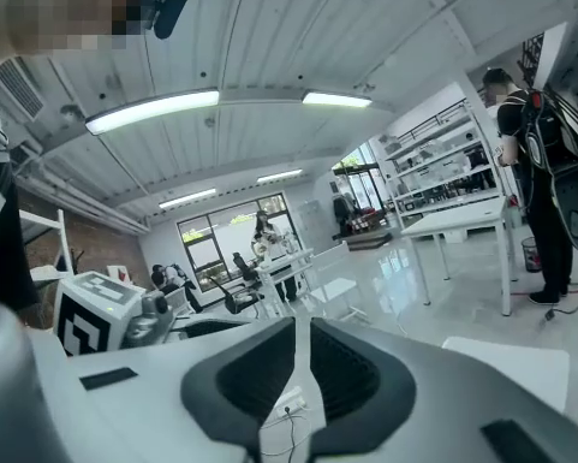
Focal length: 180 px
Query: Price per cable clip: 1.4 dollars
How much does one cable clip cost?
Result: 1.4 dollars
Query: Please compare the spot at 298,398 and the spot at 183,229 and say which is nearer to the camera.
Result: The spot at 298,398 is closest.
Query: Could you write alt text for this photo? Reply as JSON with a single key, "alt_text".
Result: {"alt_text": "Wide-angle view over a gripper's dark fingers into a bright white workshop with people, tables and shelves."}
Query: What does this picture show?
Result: It shows a bright indoor workspace seen through a wide-angle lens, with a gripper in the foreground and several people among white tables, shelves and equipment.
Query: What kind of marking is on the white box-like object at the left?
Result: It has a bold black-and-white pattern of blocky shapes, like a square marker.
Query: how far away is the point located at 301,332 from the camera in this shot
Result: The camera is 1.91 m from the point located at 301,332.
